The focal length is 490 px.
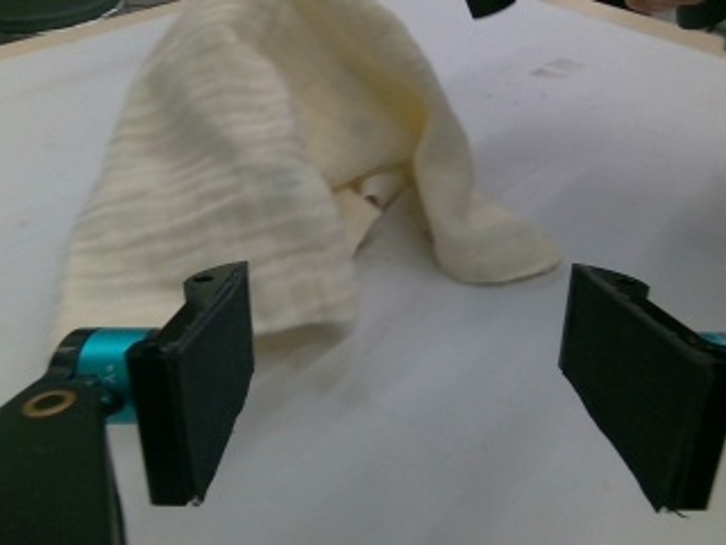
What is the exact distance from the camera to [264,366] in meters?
0.193

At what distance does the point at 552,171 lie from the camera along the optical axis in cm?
29.7

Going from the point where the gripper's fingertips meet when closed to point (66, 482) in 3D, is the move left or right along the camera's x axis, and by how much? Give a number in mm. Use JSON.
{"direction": "left", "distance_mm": 40}

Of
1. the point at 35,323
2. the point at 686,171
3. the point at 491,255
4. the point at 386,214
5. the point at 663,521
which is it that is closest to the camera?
the point at 663,521

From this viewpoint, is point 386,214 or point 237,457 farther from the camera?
point 386,214

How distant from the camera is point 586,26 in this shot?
474 mm

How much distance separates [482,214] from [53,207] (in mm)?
220

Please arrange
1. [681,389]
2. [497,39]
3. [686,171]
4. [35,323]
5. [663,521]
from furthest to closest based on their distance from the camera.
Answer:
[497,39] → [686,171] → [35,323] → [663,521] → [681,389]

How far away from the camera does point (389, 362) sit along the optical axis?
198 mm

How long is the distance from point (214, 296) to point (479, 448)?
127mm

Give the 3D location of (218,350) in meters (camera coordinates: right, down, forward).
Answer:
(-0.024, 0.013, 0.080)

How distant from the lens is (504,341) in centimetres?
20.8

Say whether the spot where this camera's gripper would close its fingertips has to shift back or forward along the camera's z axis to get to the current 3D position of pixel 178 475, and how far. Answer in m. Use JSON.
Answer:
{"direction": "back", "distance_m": 0.045}

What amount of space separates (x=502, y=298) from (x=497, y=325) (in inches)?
0.65

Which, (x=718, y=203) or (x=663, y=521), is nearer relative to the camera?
(x=663, y=521)

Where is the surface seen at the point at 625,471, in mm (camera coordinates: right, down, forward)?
(92, 70, 172)

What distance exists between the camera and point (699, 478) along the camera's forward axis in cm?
7.0

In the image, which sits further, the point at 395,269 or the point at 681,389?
the point at 395,269

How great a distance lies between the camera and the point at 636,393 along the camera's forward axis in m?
0.080

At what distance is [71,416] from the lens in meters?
0.062

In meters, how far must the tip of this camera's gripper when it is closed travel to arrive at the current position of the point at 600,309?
0.041

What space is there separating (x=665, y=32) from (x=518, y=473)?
1.614ft

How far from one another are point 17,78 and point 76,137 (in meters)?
0.103

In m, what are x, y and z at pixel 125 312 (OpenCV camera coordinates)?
(-0.088, 0.015, 0.181)

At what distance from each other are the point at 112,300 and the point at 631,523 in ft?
0.645

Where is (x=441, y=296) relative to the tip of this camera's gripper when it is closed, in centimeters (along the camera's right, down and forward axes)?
(2.6, 0.3, 11.0)

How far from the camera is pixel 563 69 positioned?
401 mm
